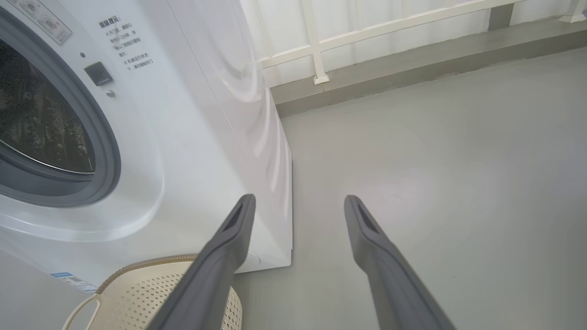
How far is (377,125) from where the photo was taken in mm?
840

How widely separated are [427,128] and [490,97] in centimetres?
27.5

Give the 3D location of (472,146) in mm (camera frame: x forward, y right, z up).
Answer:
(632, 520, 101)

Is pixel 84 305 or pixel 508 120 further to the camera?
pixel 508 120

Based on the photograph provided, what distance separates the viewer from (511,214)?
1.527ft

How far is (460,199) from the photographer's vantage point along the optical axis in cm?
52.7

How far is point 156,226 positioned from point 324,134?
0.677 metres

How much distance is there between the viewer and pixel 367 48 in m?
1.157

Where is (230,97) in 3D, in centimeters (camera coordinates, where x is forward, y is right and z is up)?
(34.6, -9.4, 13.0)

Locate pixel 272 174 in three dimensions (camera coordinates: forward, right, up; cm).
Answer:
(49.6, -4.3, 1.6)

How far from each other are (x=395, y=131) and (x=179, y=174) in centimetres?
71.6

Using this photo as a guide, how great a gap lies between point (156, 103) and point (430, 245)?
54.5 centimetres

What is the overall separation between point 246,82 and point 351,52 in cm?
95.8

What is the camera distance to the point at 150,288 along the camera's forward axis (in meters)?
0.507

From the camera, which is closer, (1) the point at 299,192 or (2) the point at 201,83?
(2) the point at 201,83

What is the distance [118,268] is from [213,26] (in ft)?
1.761

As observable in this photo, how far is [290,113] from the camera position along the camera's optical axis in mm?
1101

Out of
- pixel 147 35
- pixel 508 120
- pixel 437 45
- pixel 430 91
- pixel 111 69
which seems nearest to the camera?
pixel 147 35

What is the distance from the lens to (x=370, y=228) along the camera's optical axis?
3.39 inches

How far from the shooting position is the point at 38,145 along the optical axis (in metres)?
0.495

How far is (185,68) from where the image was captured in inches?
9.35

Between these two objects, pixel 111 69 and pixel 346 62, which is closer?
pixel 111 69

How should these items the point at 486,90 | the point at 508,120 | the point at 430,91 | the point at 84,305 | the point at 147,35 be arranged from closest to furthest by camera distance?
the point at 147,35 → the point at 84,305 → the point at 508,120 → the point at 486,90 → the point at 430,91
